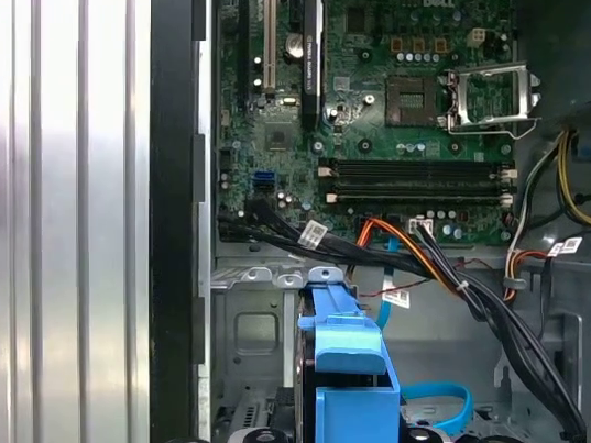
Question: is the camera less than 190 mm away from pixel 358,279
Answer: no

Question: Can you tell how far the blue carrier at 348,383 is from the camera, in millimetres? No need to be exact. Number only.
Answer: 112

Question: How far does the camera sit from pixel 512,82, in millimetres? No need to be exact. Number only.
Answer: 361

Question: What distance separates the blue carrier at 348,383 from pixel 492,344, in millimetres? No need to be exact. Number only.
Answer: 312

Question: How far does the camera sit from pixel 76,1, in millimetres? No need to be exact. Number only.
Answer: 383

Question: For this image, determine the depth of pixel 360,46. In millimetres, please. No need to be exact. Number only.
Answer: 364

